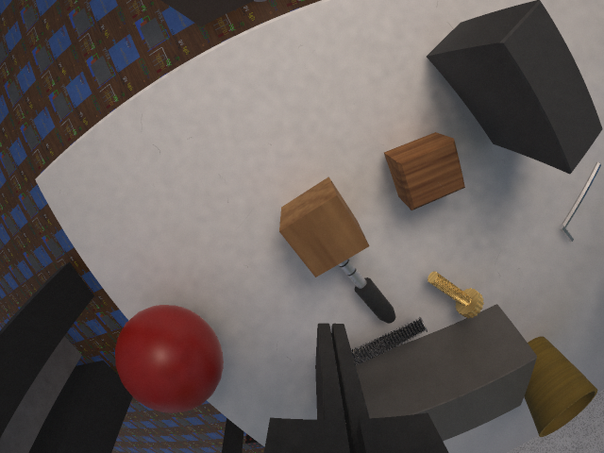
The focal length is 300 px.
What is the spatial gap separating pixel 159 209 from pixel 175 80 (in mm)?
69

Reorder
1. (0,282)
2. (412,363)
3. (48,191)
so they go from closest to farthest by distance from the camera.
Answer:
(48,191)
(412,363)
(0,282)

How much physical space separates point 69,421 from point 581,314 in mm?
2029

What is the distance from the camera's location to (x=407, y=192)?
0.429 ft

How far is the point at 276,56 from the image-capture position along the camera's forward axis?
124 mm

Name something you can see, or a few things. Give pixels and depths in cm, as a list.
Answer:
- plug (369, 293): 16.6 cm
- block (322, 227): 12.9 cm
- box (521, 84): 7.7 cm
- bolt (388, 342): 17.7 cm
- ball (169, 359): 13.0 cm

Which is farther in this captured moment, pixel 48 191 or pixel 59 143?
pixel 59 143

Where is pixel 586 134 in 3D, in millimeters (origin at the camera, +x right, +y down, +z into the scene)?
(115, -37, 79)

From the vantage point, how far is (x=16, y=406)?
607mm

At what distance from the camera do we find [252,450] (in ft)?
6.54

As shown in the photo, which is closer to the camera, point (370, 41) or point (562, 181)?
point (370, 41)

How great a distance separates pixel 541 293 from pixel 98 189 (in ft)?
1.08

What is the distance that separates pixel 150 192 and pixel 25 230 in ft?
5.52

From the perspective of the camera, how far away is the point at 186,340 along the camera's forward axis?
0.461 feet

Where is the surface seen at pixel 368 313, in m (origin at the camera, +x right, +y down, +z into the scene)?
(0.043, 0.057, 0.188)

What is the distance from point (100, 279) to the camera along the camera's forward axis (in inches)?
6.78

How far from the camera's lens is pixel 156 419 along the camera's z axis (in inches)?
70.82

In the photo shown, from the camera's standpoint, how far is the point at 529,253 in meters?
0.17
